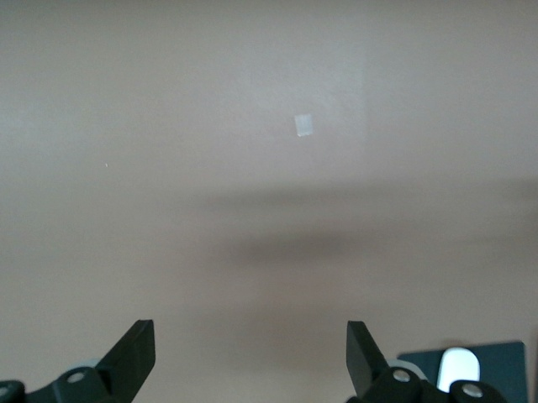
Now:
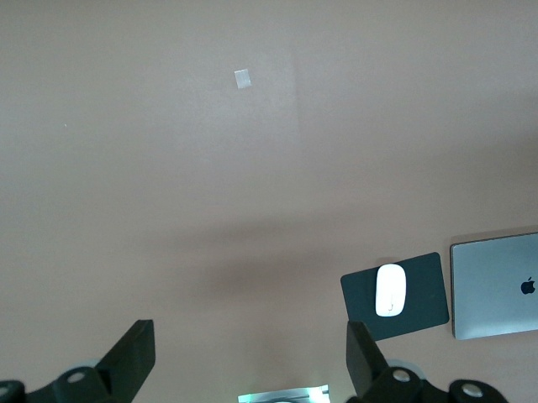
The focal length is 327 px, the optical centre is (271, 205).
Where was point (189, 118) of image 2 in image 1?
[238, 166]
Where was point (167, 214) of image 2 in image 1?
[207, 268]
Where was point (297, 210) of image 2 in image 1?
[353, 277]
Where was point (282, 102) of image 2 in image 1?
[347, 153]
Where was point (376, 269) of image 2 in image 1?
[440, 352]
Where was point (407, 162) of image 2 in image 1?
[495, 233]
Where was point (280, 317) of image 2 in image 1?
[323, 390]
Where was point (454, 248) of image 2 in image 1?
out of view
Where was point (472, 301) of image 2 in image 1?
out of view
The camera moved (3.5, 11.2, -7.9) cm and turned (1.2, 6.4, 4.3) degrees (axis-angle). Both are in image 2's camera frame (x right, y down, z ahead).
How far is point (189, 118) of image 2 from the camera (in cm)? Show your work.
In image 1: (238, 166)
Lens distortion: small
With the camera's turn undone = (238, 166) rotated by (-1.2, -6.4, -4.3) degrees = (198, 176)
Disparity in y = 176 - 118 = 58 px
Pixels from centre = 176 - 205 = -29 px
Depth = (focal length · move down - pixels from centre · move ahead) / disparity = (327 · 11.2 - (-29) · (-7.9)) / 58 = (3662.4 - 229.1) / 58 = 3433.3 / 58 = 59.2 cm
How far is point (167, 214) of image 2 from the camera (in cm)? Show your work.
In image 1: (207, 268)
Lens distortion: small
With the camera's turn undone = (207, 268) rotated by (-1.2, -6.4, -4.3) degrees = (173, 283)
Disparity in y = 283 - 214 = 69 px
Pixels from centre = 283 - 205 = 78 px
Depth = (focal length · move down - pixels from centre · move ahead) / disparity = (327 · 11.2 - 78 · (-7.9)) / 69 = (3662.4 - (-616.2)) / 69 = 4278.6 / 69 = 62.0 cm
